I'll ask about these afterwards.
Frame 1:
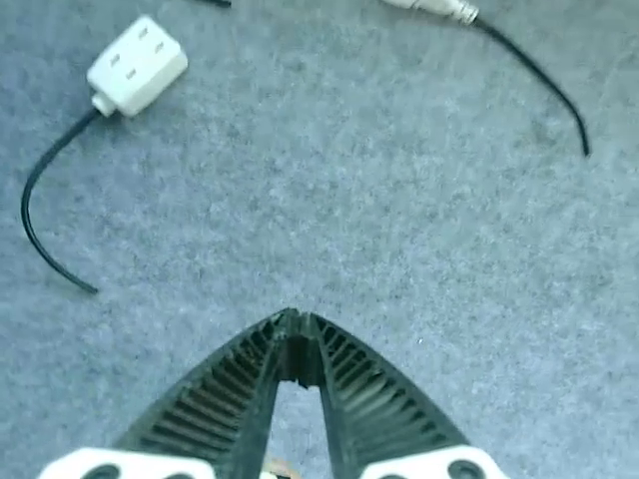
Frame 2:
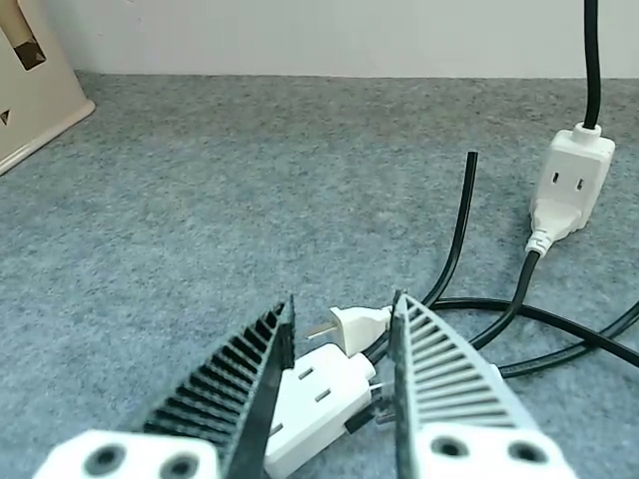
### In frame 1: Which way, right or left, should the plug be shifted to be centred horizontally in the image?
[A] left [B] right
[B]

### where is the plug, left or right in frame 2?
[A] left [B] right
[B]

